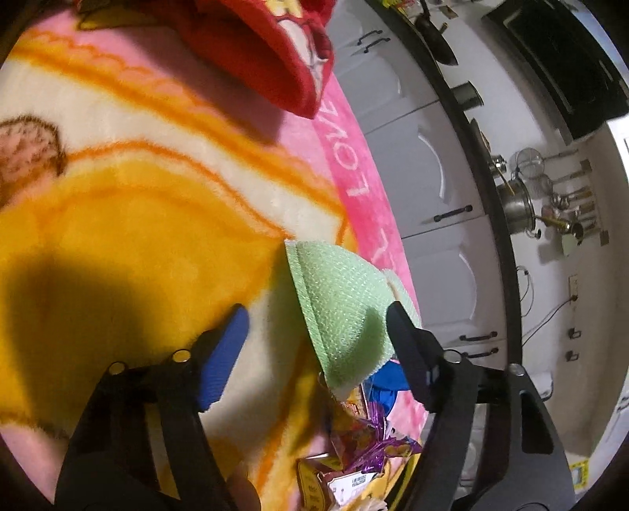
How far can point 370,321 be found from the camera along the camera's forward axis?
119 millimetres

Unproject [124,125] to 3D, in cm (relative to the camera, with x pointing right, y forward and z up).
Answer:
(-9.6, 8.1, 6.3)

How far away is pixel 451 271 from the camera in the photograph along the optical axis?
0.653 meters

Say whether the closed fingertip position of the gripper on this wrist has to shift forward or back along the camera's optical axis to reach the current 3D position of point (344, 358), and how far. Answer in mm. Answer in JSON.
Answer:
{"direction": "back", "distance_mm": 26}

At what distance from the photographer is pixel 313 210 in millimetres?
180

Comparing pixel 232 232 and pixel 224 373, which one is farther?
pixel 232 232

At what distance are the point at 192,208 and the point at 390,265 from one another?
216mm

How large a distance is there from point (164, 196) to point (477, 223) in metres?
0.735

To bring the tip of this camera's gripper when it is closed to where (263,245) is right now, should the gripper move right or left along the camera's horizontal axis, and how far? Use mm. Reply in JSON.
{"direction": "left", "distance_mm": 29}

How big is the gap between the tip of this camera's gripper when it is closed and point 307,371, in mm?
43

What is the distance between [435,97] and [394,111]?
158 millimetres

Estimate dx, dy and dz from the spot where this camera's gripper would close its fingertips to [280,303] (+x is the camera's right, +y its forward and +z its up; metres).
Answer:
(-0.020, 0.007, 0.004)

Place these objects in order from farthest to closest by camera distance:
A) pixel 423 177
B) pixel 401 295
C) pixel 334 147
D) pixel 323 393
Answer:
pixel 423 177 → pixel 334 147 → pixel 401 295 → pixel 323 393

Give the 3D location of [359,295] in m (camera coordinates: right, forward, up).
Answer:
(0.024, 0.125, -0.024)

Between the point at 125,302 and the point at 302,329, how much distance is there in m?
0.103

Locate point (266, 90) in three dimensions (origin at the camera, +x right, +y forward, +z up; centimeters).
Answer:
(-3.0, 12.7, 10.0)

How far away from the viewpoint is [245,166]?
5.47 inches

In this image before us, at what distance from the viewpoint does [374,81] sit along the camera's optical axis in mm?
728

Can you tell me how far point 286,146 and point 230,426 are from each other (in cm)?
18.7

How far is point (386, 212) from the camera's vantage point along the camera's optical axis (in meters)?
0.288

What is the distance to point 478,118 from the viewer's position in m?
0.900

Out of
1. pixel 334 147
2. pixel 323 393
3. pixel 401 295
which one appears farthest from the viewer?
pixel 334 147

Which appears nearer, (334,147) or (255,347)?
(255,347)

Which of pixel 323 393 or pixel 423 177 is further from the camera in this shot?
pixel 423 177

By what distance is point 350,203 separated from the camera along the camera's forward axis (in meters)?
0.225

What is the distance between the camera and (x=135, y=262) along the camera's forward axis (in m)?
0.082

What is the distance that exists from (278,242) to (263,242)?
11 millimetres
